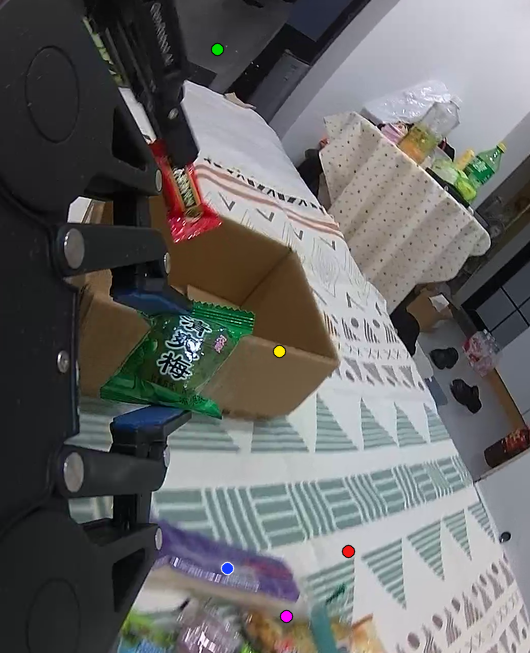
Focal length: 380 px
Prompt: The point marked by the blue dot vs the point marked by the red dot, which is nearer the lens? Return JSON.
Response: {"estimate": "point marked by the blue dot"}

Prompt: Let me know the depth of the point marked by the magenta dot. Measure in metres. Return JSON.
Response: {"estimate_m": 0.191}

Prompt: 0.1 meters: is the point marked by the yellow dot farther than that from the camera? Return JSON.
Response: {"estimate": true}

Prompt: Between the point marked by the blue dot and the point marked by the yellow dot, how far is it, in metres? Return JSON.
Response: {"estimate_m": 0.146}

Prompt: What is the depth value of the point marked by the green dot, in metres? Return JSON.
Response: {"estimate_m": 2.306}

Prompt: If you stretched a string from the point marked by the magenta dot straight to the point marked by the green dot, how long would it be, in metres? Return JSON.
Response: {"estimate_m": 3.138}

